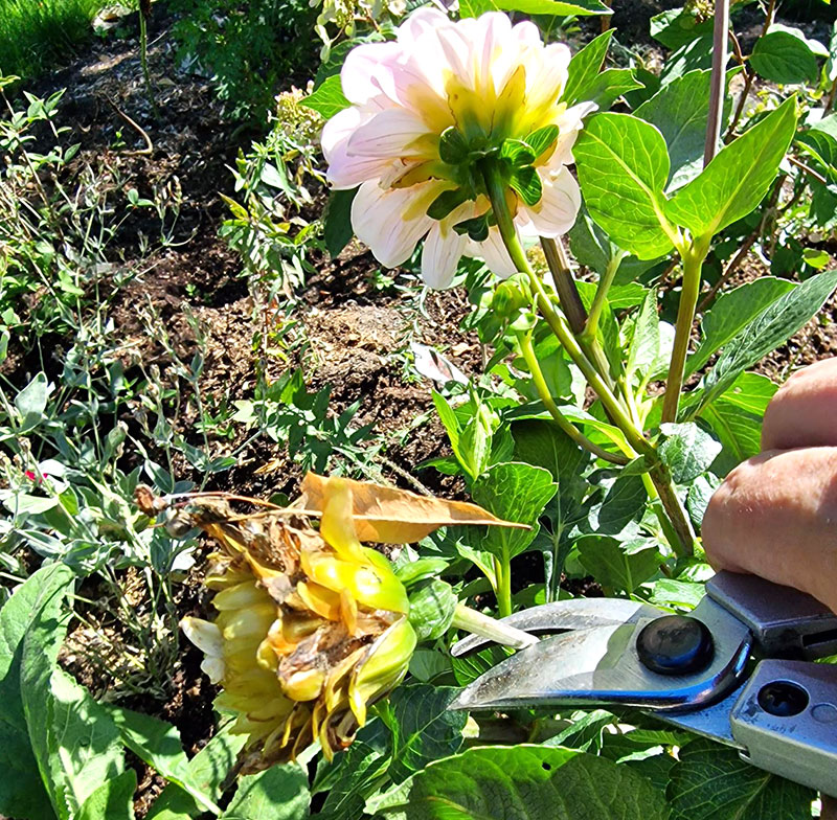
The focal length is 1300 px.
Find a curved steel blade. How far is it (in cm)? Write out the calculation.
Pixel: (611, 669)
Edges: (452, 703), (749, 653)
Span in pixels = √((749 − 452)² + (703 − 653)²) = 301 px
Actual span ≈ 8.1 cm
Depth = focal length × actual span ÷ span in pixels = 1300 × 8.1 ÷ 301 = 35.0 cm
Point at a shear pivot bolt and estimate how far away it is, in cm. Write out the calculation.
Pixel: (675, 645)
Edges: (636, 644), (714, 645)
Span in pixels = √((714 − 636)² + (645 − 644)²) = 78 px
Actual span ≈ 2.1 cm
Depth = focal length × actual span ÷ span in pixels = 1300 × 2.1 ÷ 78 = 35.0 cm
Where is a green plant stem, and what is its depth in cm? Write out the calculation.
Pixel: (589, 370)
Edges: (482, 169), (693, 549)
Span in pixels = √((693 − 482)² + (549 − 169)²) = 435 px
Actual span ≈ 14.1 cm
Depth = focal length × actual span ÷ span in pixels = 1300 × 14.1 ÷ 435 = 42.1 cm
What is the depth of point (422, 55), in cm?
35.1
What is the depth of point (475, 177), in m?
0.368
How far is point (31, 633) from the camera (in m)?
0.474
